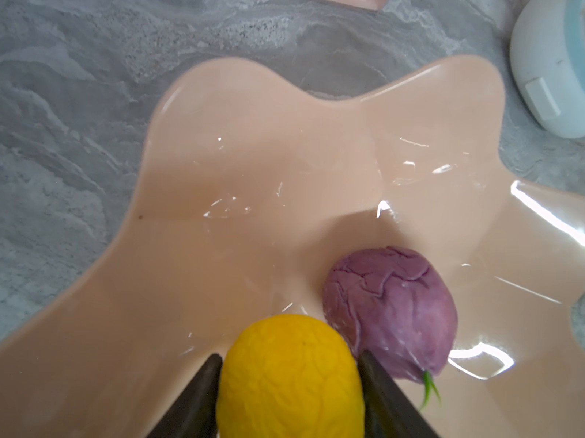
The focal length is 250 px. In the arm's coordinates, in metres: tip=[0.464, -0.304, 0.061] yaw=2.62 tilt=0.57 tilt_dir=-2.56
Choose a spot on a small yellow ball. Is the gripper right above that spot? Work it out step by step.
Small yellow ball: pixel (287, 387)
Spot straight below the gripper: (287, 367)
Error right in the picture ≈ -0.006 m
Error up in the picture ≈ 0.005 m, ignoring height (the point only appears below the landing spot because of the viewpoint)
Picture right, in the arm's axes = (cos(yaw), sin(yaw)) = (cos(2.62), sin(2.62)) = (-0.867, 0.498)
Picture up, in the arm's axes = (-sin(yaw), cos(yaw)) = (-0.498, -0.867)
Move = error right * picture right + error up * picture up = -0.006 * (-0.867, 0.498) + 0.005 * (-0.498, -0.867) = (0.003, -0.007) m
Goal = tip + move = (0.464, -0.304) + (0.003, -0.007) = (0.467, -0.311) m
Distance to move = sqrt(0.003^2 + (-0.007)^2) = 0.008 m
Lined up (within 0.02 m)? 0.008 < 0.02, so yes
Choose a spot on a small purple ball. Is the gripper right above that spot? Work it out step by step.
Small purple ball: pixel (390, 310)
Spot straight below the gripper: (287, 367)
Error right in the picture ≈ 0.038 m
Error up in the picture ≈ 0.020 m
Picture right, in the arm's axes = (cos(yaw), sin(yaw)) = (cos(2.62), sin(2.62)) = (-0.867, 0.498)
Picture up, in the arm's axes = (-sin(yaw), cos(yaw)) = (-0.498, -0.867)
Move = error right * picture right + error up * picture up = 0.038 * (-0.867, 0.498) + 0.020 * (-0.498, -0.867) = (-0.043, 0.002) m
Goal = tip + move = (0.464, -0.304) + (-0.043, 0.002) = (0.421, -0.302) m
Distance to move = sqrt((-0.043)^2 + 0.002^2) = 0.043 m
Lined up (within 0.02 m)? 0.043 >= 0.02, so no
